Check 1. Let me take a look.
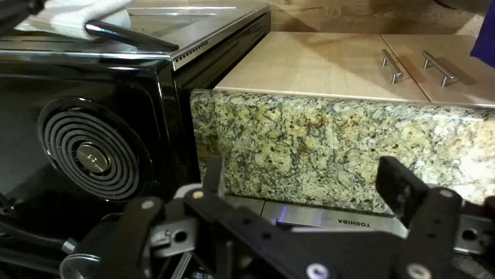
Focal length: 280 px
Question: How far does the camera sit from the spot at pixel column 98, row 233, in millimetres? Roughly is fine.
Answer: Estimated at 554 mm.

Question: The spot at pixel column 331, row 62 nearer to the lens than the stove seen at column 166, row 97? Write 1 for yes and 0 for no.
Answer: 0

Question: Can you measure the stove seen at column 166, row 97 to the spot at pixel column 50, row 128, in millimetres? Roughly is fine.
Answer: 241 mm or so.

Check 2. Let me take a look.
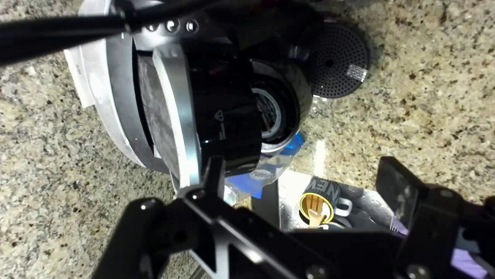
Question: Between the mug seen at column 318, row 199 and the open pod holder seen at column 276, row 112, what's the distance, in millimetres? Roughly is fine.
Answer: Looks like 528 mm.

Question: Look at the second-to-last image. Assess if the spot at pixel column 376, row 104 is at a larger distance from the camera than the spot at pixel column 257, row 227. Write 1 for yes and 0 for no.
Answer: 1

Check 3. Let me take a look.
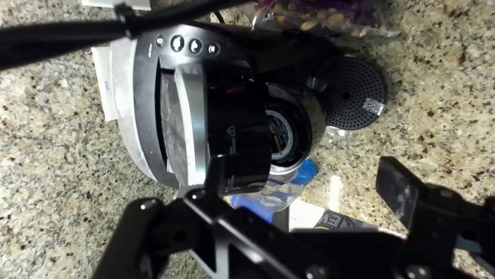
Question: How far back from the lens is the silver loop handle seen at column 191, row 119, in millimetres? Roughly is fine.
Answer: Maybe 191 mm.

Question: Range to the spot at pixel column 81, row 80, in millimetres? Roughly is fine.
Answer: The depth is 427 mm.

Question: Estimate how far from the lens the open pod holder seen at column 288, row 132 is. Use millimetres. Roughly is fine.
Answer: About 272 mm from the camera.

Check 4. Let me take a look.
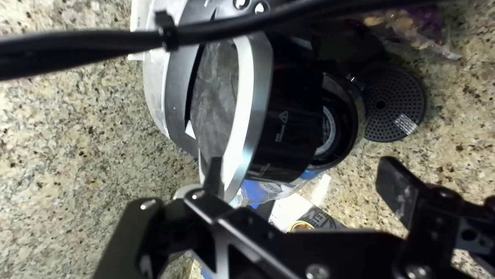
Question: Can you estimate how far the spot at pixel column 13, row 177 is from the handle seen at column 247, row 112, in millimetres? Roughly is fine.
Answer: Close to 405 mm.

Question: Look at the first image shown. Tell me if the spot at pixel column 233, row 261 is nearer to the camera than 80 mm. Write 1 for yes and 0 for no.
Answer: 0

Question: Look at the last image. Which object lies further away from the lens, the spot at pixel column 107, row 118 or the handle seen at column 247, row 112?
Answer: The spot at pixel column 107, row 118 is further.

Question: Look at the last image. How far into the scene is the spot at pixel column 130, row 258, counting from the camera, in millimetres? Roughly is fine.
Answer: It's about 82 mm away.

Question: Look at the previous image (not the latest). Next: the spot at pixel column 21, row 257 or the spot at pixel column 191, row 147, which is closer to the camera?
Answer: That would be the spot at pixel column 191, row 147.

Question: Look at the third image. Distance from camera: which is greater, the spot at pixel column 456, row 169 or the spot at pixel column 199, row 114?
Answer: That would be the spot at pixel column 456, row 169.

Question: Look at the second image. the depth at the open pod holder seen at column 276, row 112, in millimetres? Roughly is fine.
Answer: The depth is 269 mm.

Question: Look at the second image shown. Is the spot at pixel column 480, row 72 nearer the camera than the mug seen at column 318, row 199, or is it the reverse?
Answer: The spot at pixel column 480, row 72 is nearer.

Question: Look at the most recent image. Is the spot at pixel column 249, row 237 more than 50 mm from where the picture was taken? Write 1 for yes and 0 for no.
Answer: 1

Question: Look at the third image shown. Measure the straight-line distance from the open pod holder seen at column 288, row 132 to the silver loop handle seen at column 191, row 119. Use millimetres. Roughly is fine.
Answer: Roughly 112 mm in a straight line.

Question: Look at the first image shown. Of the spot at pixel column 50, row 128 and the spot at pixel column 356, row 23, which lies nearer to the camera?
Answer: I'd say the spot at pixel column 50, row 128.

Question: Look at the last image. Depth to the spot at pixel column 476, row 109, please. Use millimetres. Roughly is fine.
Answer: Around 398 mm.

